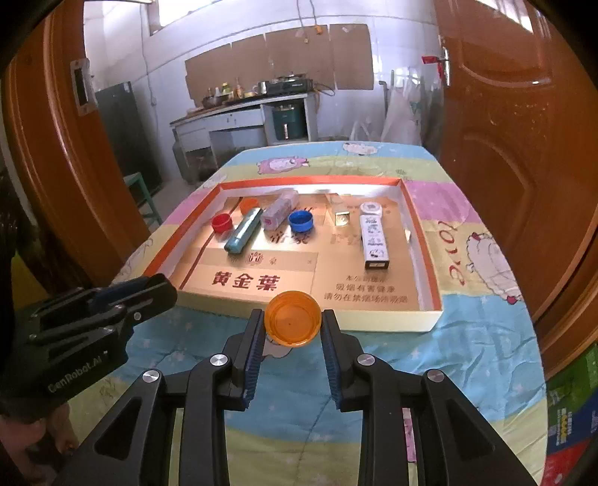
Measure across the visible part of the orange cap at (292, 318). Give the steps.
Physical size ≈ 3.0 cm
Opposite edges: (291, 347), (294, 290)
Apparent size = √((294 - 291)² + (347 - 290)²) = 57 px
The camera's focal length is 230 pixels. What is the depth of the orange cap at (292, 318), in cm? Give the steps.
Distance = focal length · physical size / apparent size = 230 · 3.0 / 57 = 12.1 cm
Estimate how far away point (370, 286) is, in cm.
21.2
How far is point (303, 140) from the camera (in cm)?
161.1
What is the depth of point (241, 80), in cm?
166.6
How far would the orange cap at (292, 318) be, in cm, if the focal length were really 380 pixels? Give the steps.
Distance = focal length · physical size / apparent size = 380 · 3.0 / 57 = 20.0 cm
